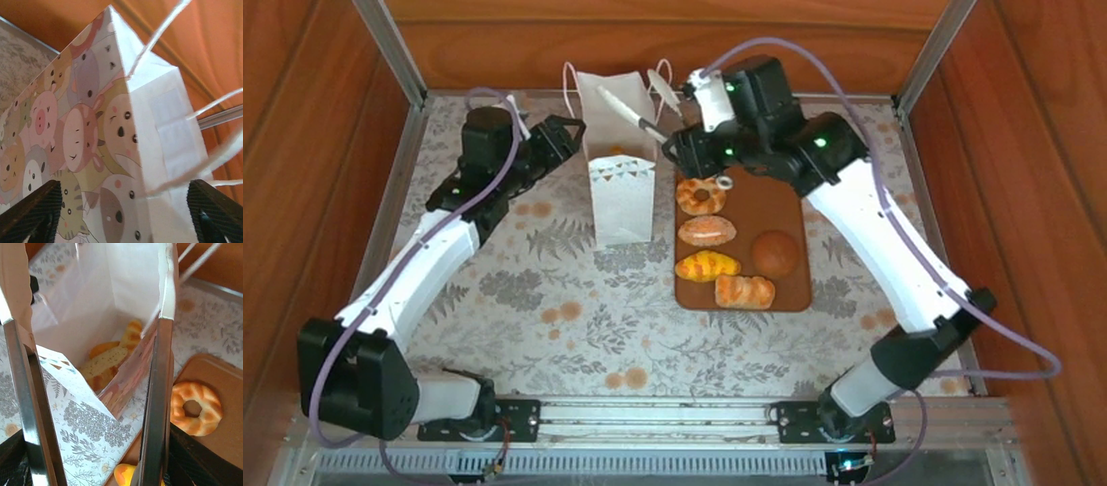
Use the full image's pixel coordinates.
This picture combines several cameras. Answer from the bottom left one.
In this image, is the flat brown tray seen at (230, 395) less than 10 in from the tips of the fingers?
no
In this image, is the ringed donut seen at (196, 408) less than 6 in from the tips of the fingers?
no
